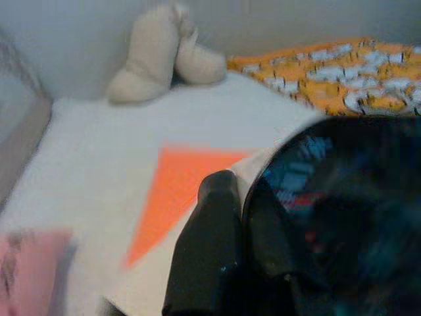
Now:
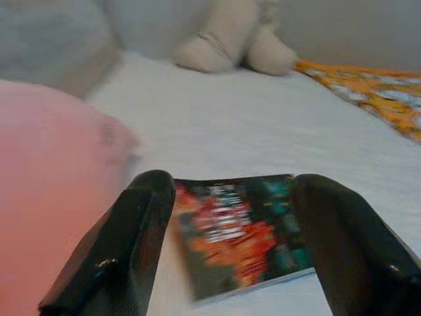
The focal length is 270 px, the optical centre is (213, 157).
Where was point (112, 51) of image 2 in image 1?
[41, 111]
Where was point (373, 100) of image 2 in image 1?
[305, 87]
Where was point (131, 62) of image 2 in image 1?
[64, 115]
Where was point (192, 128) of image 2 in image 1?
[127, 184]
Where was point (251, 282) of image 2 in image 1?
out of view
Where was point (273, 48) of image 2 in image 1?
[200, 59]
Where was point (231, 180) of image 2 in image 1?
hidden
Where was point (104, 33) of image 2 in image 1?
[25, 97]
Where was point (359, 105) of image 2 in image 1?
[291, 97]
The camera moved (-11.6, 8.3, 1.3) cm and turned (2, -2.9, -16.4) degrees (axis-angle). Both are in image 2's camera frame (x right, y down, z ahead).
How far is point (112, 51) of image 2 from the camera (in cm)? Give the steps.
Same point in image 1: (41, 111)
Lens distortion: small
With the camera's turn undone = (41, 111) rotated by (-2, 2.9, 16.4) degrees = (78, 79)
Parallax in x = 78 - 112 = -34 px
Pixels from centre = 78 - 213 = -135 px
Depth = (focal length × move right - pixels from centre × move ahead) / parallax = (270 × (-11.6) - (-135) × 1.3) / (-34) = (-3132 - (-175.5)) / (-34) = -2956.5 / (-34) = 87.0 cm
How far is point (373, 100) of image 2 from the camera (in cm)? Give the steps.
Same point in image 1: (305, 87)
Lens distortion: small
With the camera's turn undone = (305, 87) rotated by (-2, 2.9, 16.4) degrees = (335, 127)
Parallax in x = 335 - 373 = -38 px
Pixels from centre = 335 - 213 = 122 px
Depth = (focal length × move right - pixels from centre × move ahead) / parallax = (270 × (-11.6) - 122 × 1.3) / (-38) = (-3132 - 158.6) / (-38) = -3290.6 / (-38) = 86.6 cm
